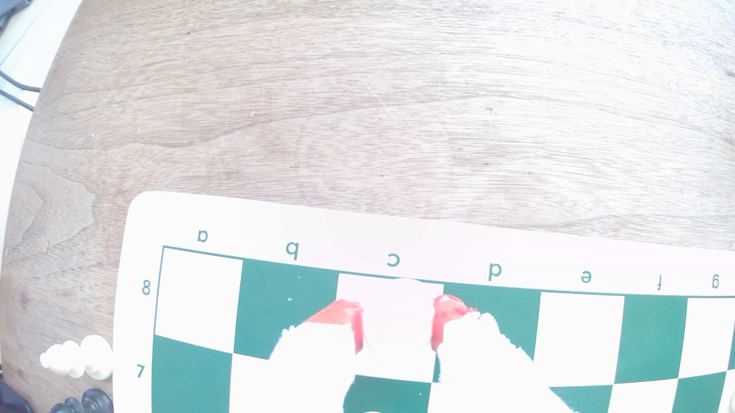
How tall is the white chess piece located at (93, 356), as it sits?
4.2 cm

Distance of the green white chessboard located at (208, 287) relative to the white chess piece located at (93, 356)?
6.7 cm

